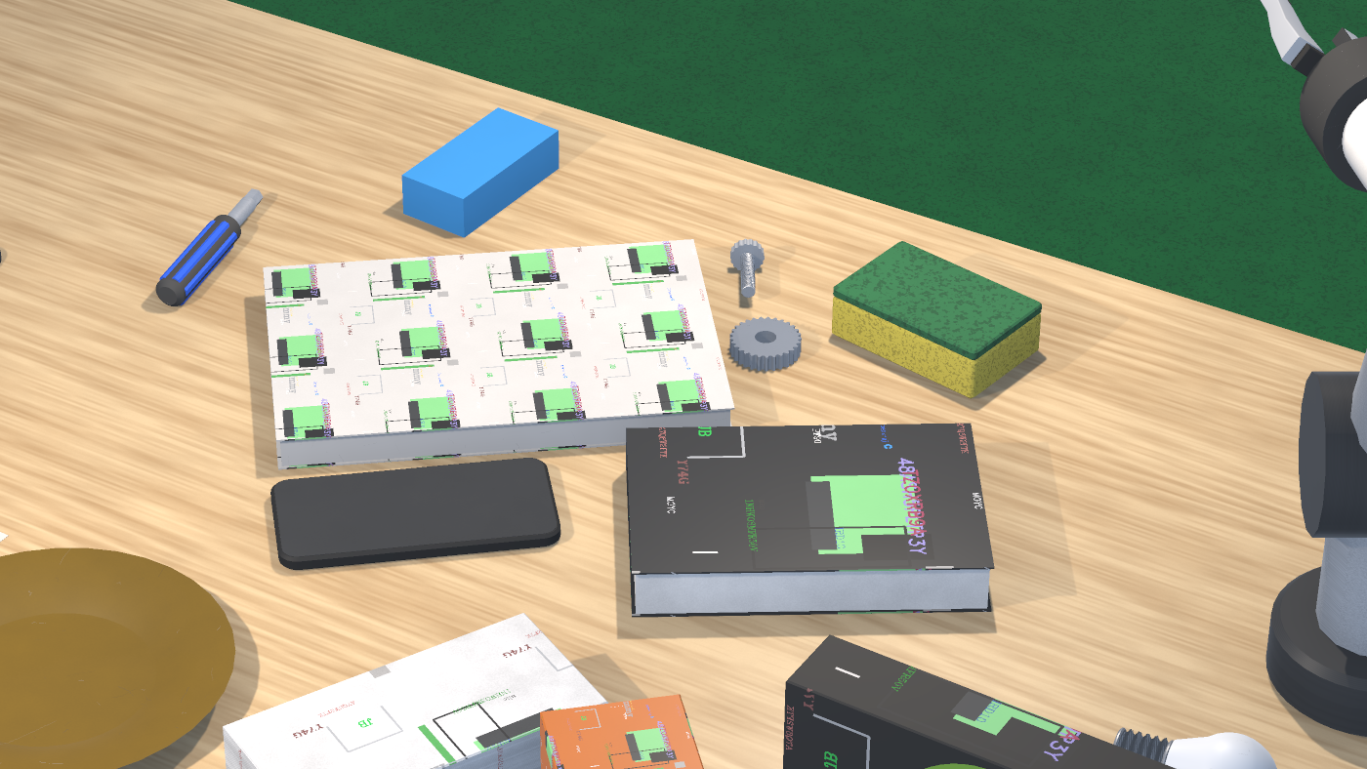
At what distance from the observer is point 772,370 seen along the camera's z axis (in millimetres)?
2100

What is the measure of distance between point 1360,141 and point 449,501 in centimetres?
49.8

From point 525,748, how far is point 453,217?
1.598ft

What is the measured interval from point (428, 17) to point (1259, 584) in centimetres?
230.3

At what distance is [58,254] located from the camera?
7.181 feet

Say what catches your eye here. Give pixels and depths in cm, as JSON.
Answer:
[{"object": "block", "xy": [480, 172], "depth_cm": 221.4}, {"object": "book", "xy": [490, 352], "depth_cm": 207.8}]

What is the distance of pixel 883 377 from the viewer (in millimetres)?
2096

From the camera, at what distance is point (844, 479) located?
6.473ft

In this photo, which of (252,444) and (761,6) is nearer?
(252,444)

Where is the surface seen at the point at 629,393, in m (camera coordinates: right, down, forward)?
(-0.029, 0.005, 2.048)

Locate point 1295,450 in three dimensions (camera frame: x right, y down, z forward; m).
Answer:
(0.324, 0.035, 2.044)

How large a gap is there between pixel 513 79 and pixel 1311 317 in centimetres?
88.8

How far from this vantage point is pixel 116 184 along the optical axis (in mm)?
2249

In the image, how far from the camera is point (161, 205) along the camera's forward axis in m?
2.231

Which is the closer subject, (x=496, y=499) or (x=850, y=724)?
(x=850, y=724)

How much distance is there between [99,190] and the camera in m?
2.244

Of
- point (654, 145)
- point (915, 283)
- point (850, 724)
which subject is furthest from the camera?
point (654, 145)

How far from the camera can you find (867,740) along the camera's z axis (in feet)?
5.701
